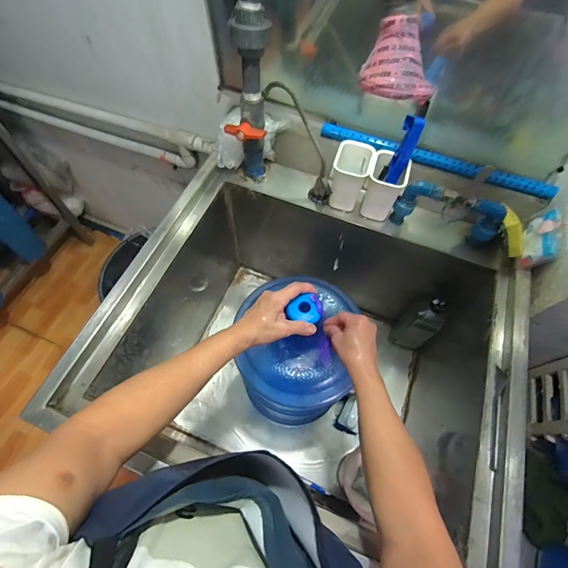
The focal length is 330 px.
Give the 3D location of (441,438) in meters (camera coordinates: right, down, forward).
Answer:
(0.444, 0.434, 0.913)

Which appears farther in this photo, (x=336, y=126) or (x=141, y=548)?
(x=336, y=126)

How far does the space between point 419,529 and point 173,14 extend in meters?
0.920

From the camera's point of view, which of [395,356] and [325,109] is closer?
[325,109]

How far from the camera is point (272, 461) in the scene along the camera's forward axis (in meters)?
0.276

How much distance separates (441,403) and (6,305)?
5.806 ft

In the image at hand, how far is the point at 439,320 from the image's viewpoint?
787 millimetres

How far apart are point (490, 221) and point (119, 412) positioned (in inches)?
26.54

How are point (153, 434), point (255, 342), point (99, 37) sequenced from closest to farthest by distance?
point (153, 434) < point (255, 342) < point (99, 37)

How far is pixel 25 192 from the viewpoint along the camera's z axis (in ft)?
4.443

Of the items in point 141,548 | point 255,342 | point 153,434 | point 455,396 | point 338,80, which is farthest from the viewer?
point 455,396

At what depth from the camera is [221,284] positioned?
1046 millimetres

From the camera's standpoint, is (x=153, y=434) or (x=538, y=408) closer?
(x=153, y=434)

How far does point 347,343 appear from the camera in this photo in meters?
0.500

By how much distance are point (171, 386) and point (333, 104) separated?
628 millimetres

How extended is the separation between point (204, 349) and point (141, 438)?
121 millimetres

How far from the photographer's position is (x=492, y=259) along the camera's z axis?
2.250 feet

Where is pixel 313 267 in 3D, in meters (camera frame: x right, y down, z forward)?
(0.093, -0.051, 1.014)

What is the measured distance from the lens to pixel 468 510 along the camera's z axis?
0.474 metres

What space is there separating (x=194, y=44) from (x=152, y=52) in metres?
0.138

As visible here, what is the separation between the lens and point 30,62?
0.930 metres

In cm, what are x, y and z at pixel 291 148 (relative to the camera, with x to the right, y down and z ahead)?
(1.7, -31.6, 76.2)

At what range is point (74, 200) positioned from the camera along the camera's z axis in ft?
4.764
